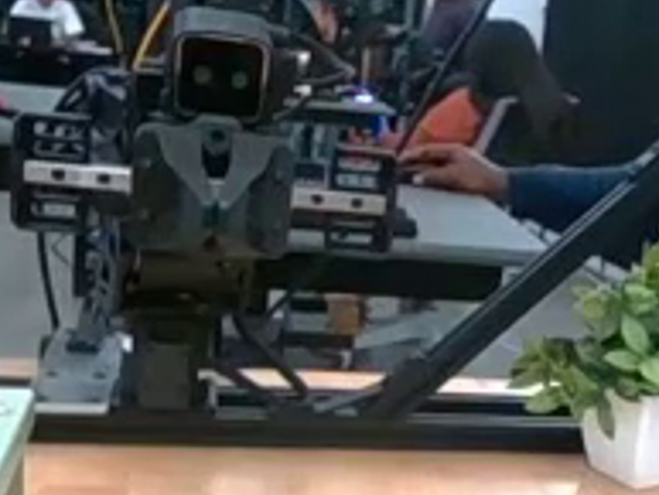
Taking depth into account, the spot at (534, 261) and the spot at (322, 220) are 0.248 metres apart.
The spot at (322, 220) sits 0.613 metres from the camera.
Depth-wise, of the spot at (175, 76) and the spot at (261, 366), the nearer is the spot at (175, 76).
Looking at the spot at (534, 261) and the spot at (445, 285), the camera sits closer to the spot at (534, 261).
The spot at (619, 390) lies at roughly 0.692 metres from the camera.
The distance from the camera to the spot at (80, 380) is 0.790 metres.
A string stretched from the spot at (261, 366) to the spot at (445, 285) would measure 0.428 metres.
